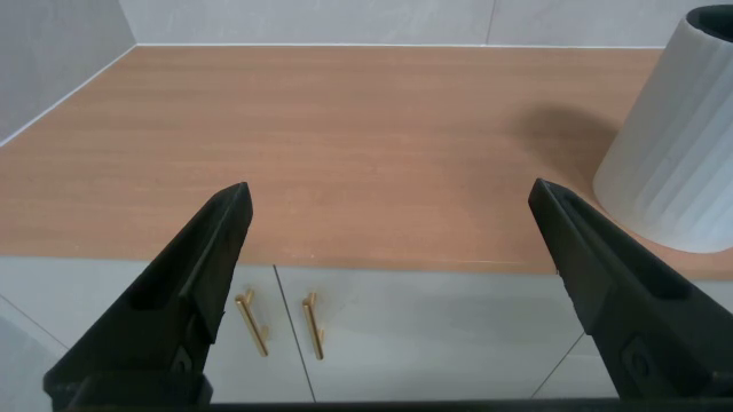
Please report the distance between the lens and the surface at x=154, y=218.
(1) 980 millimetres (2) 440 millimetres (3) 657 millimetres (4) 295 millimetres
2

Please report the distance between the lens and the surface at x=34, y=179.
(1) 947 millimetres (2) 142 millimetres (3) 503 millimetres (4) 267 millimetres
3

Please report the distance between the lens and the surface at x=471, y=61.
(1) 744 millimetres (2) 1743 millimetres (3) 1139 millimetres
1

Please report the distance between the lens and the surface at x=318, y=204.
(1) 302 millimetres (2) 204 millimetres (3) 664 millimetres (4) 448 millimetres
4

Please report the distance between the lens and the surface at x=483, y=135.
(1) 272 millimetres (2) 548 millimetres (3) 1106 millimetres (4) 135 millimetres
2

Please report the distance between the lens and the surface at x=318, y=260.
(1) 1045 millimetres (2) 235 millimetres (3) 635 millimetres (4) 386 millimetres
4

